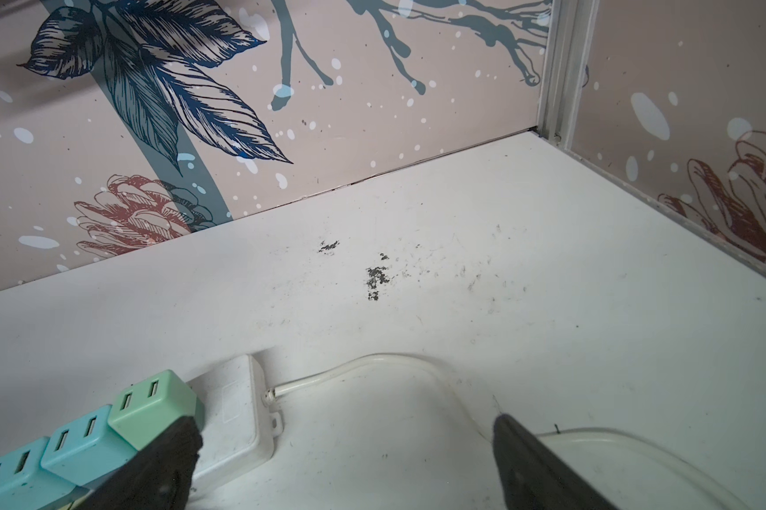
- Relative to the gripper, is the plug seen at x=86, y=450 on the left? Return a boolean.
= true
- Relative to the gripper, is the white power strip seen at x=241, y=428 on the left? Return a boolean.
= true
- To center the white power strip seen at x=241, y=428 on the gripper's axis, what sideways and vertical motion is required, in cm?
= left by 7.2, then down by 11.1
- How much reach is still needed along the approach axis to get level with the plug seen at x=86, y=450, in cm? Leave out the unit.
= 5.5
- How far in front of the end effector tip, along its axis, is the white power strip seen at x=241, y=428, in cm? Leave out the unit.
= 7.9
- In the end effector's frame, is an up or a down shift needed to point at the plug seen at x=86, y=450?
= down
